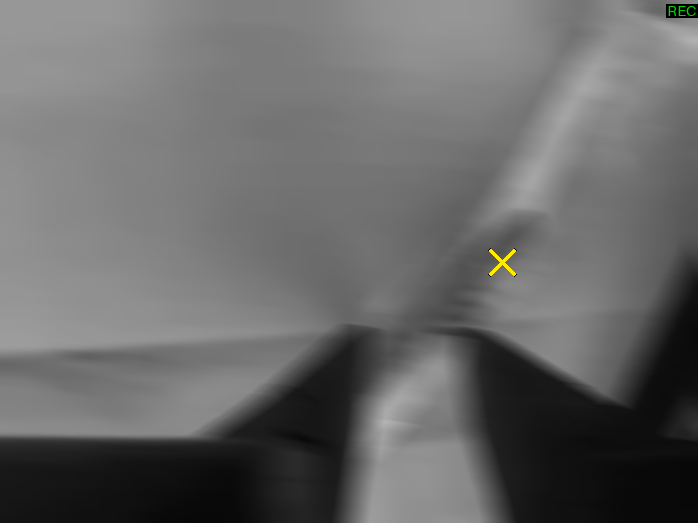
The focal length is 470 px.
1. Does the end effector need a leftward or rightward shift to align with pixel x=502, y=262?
right
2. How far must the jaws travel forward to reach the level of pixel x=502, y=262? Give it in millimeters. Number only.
7
